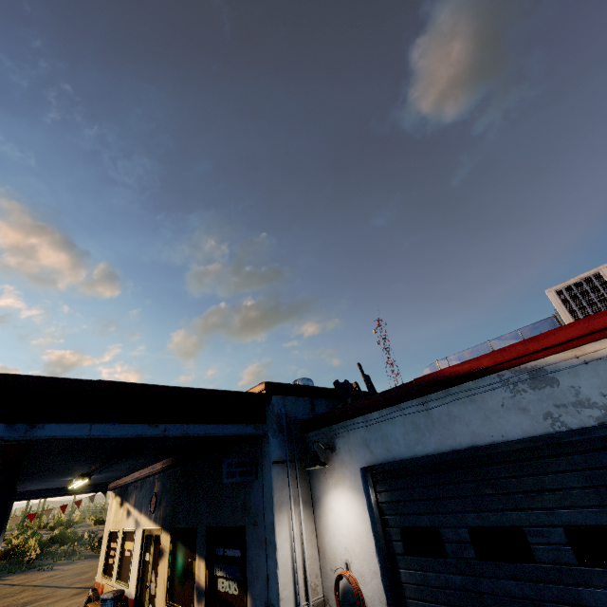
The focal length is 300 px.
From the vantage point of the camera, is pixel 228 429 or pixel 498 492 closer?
pixel 498 492

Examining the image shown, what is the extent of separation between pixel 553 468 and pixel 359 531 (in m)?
3.07

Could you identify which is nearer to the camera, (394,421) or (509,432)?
(509,432)

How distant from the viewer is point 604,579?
3006mm

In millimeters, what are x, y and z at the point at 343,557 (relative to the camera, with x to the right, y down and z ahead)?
(677, 4258, 5094)

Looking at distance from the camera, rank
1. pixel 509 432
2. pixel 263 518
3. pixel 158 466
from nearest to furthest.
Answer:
pixel 509 432 → pixel 263 518 → pixel 158 466

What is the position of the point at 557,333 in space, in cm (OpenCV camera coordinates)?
(297, 35, 355)

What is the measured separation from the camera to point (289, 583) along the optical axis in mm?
4977

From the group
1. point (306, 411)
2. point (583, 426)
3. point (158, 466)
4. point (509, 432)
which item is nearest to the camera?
point (583, 426)

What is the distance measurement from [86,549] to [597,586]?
39.2 metres

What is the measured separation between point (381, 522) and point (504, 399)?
9.22 feet

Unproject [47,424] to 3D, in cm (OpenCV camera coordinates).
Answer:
(-340, 161, 404)

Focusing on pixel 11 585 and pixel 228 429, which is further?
pixel 11 585

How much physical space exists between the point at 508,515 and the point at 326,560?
3.29m

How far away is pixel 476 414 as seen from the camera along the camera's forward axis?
4074mm

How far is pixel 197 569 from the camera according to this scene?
269 inches

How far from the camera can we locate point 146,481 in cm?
1084

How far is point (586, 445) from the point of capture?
10.9 feet

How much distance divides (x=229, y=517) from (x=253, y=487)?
43.1 inches

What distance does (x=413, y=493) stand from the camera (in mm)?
4625

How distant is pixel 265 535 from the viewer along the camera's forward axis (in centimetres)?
536

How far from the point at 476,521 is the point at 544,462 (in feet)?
3.89

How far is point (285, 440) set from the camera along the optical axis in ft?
19.9
